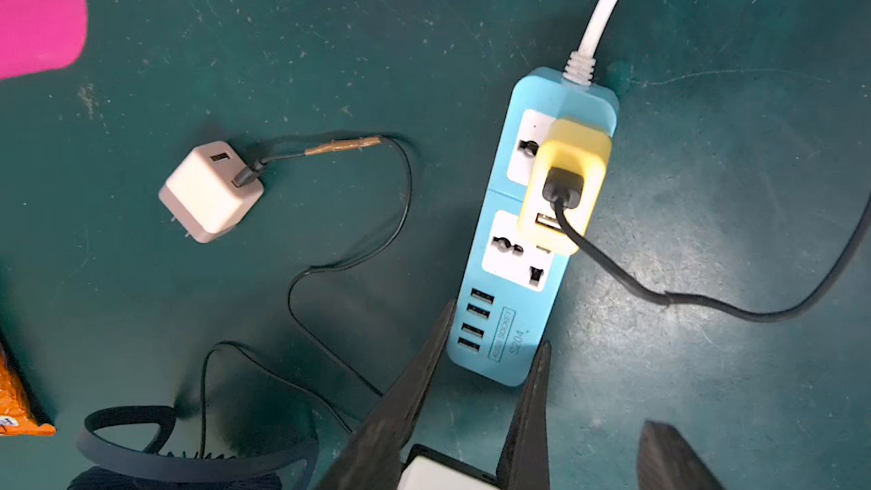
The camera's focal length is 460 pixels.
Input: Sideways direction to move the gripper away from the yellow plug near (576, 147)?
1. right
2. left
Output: 2
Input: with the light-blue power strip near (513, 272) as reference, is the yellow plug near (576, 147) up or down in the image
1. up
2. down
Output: 1
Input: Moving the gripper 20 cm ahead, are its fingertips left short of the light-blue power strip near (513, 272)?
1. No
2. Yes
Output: 1
